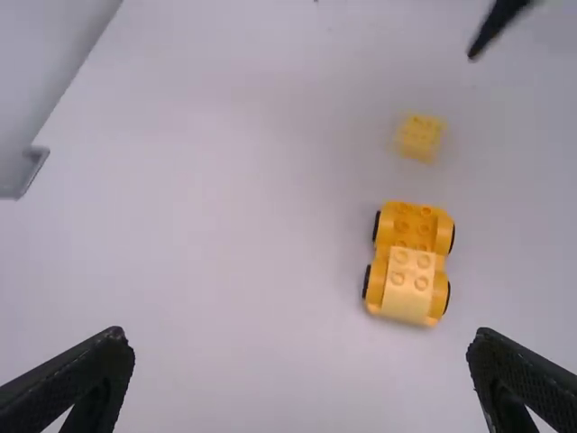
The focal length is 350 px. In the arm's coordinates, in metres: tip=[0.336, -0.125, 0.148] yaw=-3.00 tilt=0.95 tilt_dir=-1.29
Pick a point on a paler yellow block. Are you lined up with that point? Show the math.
Paler yellow block: pixel (409, 281)
Spot straight below the gripper: (347, 382)
Error right in the image ~ 0.049 m
Error up in the image ~ 0.060 m
Image right, in the arm's axes = (cos(yaw), sin(yaw)) = (cos(-3.00), sin(-3.00)) = (-0.990, -0.141)
Image up, in the arm's axes = (-sin(yaw), cos(yaw)) = (0.141, -0.990)
Move = error right * image right + error up * image up = 0.049 * (-0.990, -0.141) + 0.060 * (0.141, -0.990) = (-0.040, -0.066) m
Goal = tip + move = (0.336, -0.125) + (-0.040, -0.066) = (0.296, -0.191) m
Distance to move = sqrt((-0.040)**2 + (-0.066)**2) = 0.077 m
Lined up (within 0.02 m)? 0.077 >= 0.02, so no
